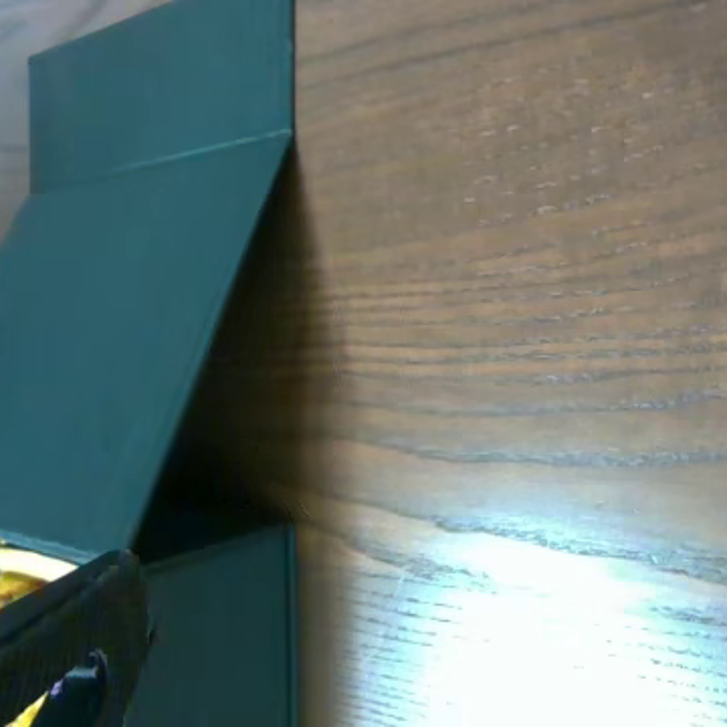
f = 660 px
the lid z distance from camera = 25.9 cm.
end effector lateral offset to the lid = 17.3 cm left.
